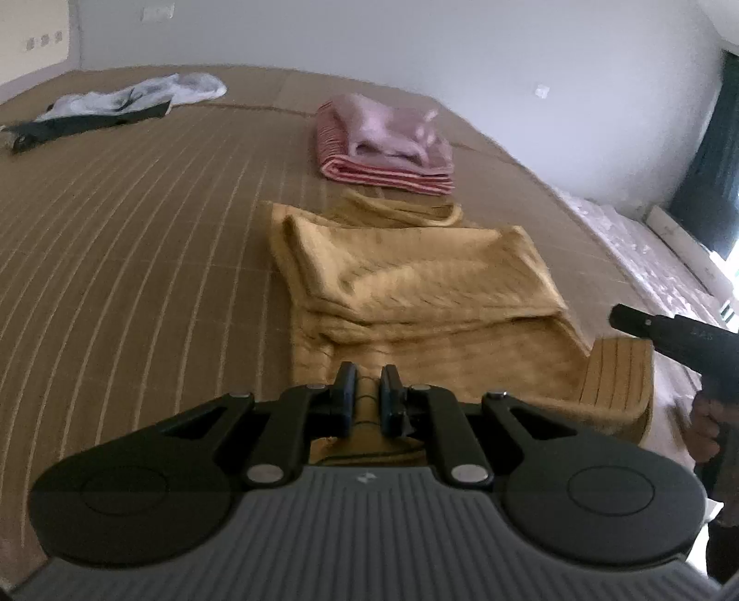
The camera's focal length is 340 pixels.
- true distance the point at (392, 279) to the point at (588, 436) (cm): 24.7
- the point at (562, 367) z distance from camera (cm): 30.0
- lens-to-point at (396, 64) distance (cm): 142.8
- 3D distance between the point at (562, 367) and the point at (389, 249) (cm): 21.3
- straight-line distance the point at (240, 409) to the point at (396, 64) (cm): 177.2
